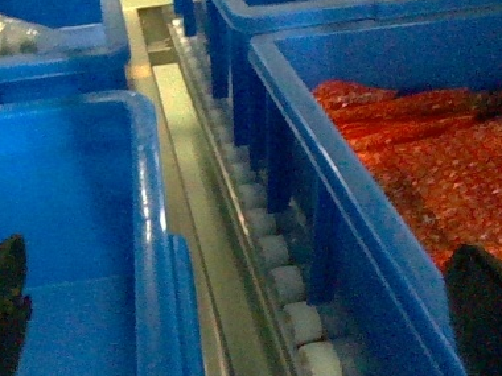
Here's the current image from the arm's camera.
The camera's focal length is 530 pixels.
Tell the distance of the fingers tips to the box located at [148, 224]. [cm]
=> approx. 14.5 centimetres
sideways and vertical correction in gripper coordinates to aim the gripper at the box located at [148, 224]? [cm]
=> left: 2.9 centimetres; down: 8.8 centimetres
